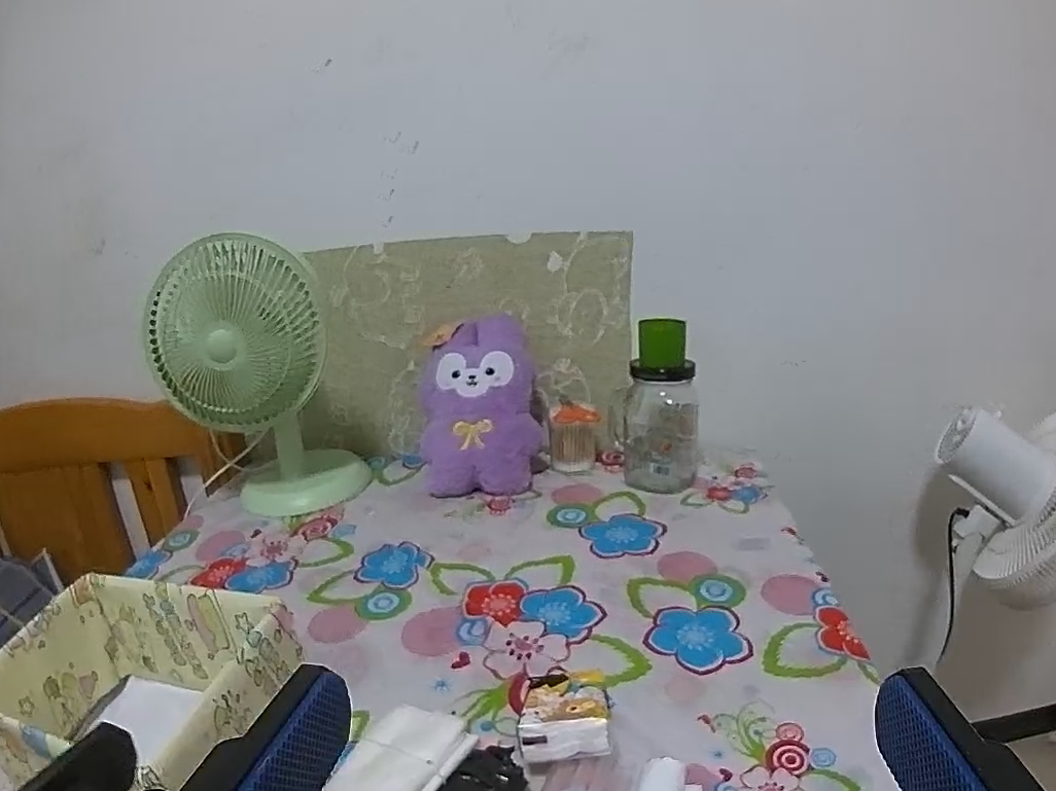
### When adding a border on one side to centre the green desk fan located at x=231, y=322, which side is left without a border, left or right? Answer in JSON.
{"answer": "right"}

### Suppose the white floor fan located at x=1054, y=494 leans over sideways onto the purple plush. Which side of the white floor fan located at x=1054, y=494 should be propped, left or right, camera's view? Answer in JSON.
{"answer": "left"}

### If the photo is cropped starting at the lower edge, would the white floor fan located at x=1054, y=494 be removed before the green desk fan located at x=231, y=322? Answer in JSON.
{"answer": "yes"}

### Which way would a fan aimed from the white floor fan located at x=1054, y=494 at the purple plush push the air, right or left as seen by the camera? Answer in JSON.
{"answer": "left"}

